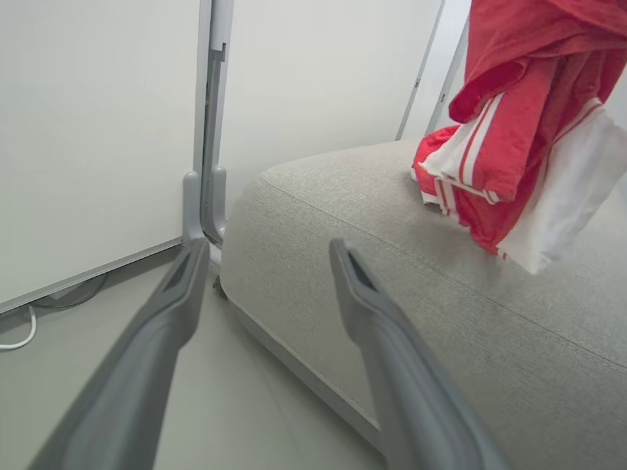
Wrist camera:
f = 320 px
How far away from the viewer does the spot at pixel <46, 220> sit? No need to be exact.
Its depth is about 47 cm.
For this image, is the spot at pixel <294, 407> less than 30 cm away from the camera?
No
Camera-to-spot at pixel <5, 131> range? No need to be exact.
Around 38 cm.
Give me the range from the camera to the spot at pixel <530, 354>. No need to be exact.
Maybe 30 cm.
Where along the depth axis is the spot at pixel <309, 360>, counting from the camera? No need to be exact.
Roughly 46 cm.
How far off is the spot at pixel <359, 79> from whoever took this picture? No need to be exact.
About 104 cm from the camera.
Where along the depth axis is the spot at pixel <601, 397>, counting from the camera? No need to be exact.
Around 27 cm.
